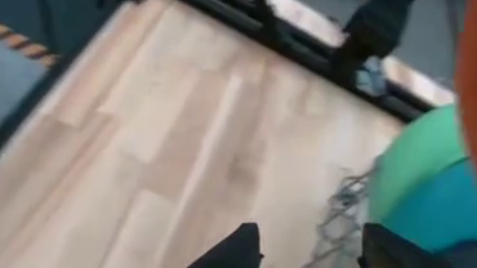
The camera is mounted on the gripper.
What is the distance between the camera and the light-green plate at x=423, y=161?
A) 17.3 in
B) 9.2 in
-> A) 17.3 in
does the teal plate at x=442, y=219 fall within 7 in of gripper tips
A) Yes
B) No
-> B) No
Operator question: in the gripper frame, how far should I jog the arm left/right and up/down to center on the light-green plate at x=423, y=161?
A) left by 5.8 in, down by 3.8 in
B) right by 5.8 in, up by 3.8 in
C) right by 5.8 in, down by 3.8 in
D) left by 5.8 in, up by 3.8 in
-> C) right by 5.8 in, down by 3.8 in
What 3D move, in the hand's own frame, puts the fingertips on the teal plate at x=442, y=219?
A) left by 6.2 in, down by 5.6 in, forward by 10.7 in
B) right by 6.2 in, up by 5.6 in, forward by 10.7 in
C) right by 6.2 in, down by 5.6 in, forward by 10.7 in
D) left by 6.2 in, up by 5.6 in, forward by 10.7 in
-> C) right by 6.2 in, down by 5.6 in, forward by 10.7 in
